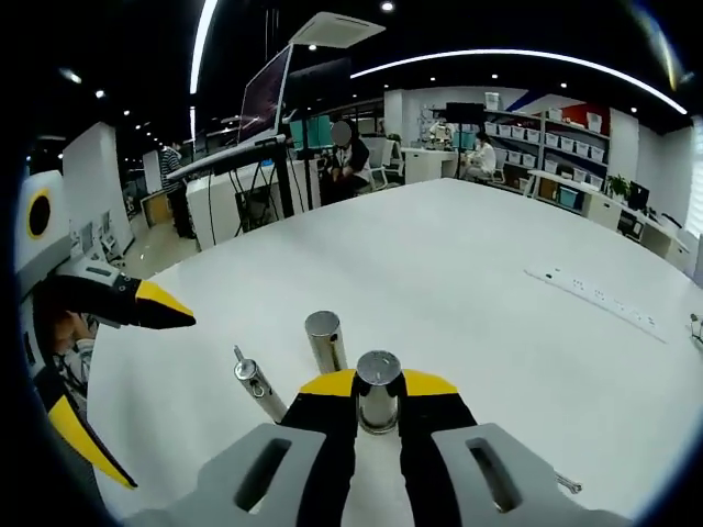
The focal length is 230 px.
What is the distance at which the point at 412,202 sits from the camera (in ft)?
1.809

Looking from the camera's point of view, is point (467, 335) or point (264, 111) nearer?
point (467, 335)

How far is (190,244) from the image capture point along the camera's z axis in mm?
2351

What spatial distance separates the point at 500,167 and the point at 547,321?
4.403 m

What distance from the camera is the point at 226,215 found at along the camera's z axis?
155.1 centimetres

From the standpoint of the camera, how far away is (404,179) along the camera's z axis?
10.849 feet

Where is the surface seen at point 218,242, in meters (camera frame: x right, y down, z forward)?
(-1.183, -0.209, 1.588)

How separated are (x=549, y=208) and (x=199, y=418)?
3.110 feet

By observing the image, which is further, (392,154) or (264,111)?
(392,154)

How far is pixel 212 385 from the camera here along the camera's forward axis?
141 mm

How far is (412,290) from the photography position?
0.817 ft

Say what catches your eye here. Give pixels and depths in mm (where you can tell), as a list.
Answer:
- single power strip (593, 291)
- thin cotter pin (237, 354): 107 mm

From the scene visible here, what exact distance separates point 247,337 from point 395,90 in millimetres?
6344

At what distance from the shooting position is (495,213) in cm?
49.0

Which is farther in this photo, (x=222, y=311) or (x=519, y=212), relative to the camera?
(x=519, y=212)

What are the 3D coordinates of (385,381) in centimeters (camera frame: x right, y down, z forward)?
(0.9, 5.0, 9.5)

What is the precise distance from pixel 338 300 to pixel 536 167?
4.884 meters

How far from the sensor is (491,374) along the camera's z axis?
0.149 meters
